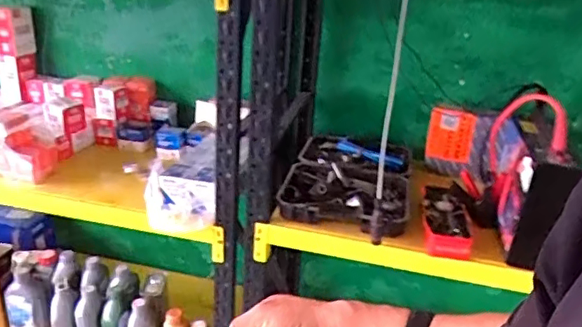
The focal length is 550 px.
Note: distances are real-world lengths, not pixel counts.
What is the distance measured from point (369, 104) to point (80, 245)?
1.200 metres

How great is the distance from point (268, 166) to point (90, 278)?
777 mm

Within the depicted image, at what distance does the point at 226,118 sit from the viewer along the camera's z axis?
3.985 ft

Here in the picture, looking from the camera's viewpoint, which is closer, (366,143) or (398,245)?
(398,245)

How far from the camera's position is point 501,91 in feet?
4.689

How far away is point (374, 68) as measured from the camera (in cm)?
163.6

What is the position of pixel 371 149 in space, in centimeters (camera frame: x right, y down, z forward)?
(22.6, -3.8, 154.7)

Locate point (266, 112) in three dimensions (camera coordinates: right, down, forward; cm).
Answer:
(-4.7, -9.8, 107.4)

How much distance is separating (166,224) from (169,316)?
302mm

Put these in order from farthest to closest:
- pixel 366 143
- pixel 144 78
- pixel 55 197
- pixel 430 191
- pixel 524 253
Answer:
pixel 144 78 → pixel 366 143 → pixel 55 197 → pixel 430 191 → pixel 524 253

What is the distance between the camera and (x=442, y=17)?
1.389m

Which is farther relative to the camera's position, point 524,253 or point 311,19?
point 311,19

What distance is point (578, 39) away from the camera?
4.615ft

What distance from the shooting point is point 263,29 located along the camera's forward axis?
1.013m

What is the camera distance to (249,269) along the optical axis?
1.270 meters

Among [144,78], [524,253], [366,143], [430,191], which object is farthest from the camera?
[144,78]

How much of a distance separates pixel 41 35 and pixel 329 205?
1.172 meters

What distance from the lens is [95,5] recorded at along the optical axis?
180.9 centimetres

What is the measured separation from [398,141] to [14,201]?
1.045m

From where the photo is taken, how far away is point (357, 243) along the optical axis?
1146 mm

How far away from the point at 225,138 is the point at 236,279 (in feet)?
1.195

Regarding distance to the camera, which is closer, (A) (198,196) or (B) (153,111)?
(A) (198,196)

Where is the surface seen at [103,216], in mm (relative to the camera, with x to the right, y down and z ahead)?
(-466, 131, 1377)
